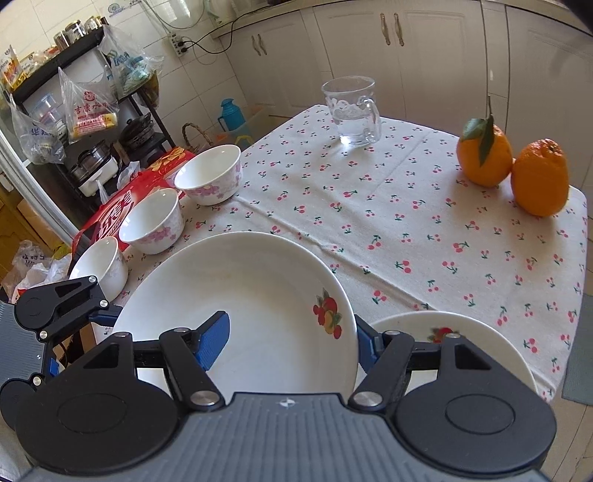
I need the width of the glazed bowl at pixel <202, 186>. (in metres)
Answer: Close to 0.088 m.
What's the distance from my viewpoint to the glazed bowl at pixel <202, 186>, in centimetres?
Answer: Roughly 35.0 cm.
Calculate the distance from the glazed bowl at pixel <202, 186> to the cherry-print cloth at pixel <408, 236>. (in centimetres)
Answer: It comes to 26.3 cm.
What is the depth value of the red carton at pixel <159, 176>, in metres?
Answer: The red carton at pixel <159, 176> sits about 0.622 m away.
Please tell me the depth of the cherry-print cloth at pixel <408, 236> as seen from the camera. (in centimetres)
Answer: Roughly 26.9 cm from the viewpoint.
